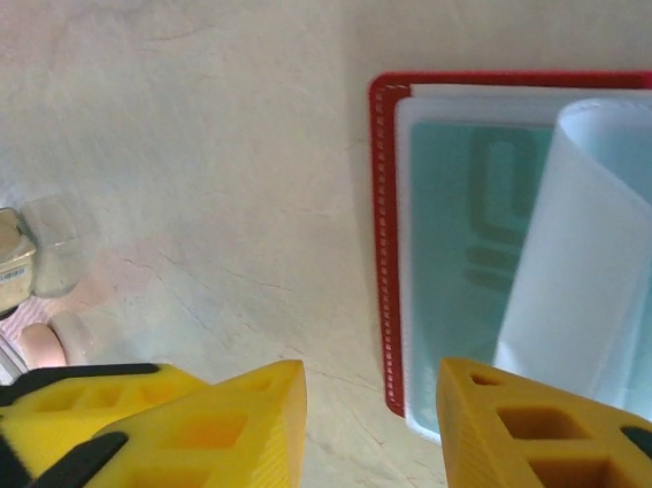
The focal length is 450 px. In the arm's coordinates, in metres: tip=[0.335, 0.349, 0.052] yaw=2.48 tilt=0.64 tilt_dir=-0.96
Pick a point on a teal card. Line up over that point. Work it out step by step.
Teal card: at (460, 235)
Spot straight below the gripper: (446, 313)
Gap right in the image ≈ 0.004 m
Gap up in the image ≈ 0.023 m
Image right, in the arm's axes = (cos(yaw), sin(yaw)) = (cos(2.48), sin(2.48)) = (-0.789, 0.614)
Image up, in the arm's axes = (-sin(yaw), cos(yaw)) = (-0.614, -0.789)
Move = gap right × image right + gap up × image up = 0.004 × (-0.789, 0.614) + 0.023 × (-0.614, -0.789) = (-0.017, -0.016) m
Target = tip + move = (0.335, 0.349) + (-0.017, -0.016) = (0.318, 0.333) m
Length of the move = √((-0.017)² + (-0.016)²) = 0.023 m
Lined up already (within 0.02 m)? 0.023 ≥ 0.02, so no
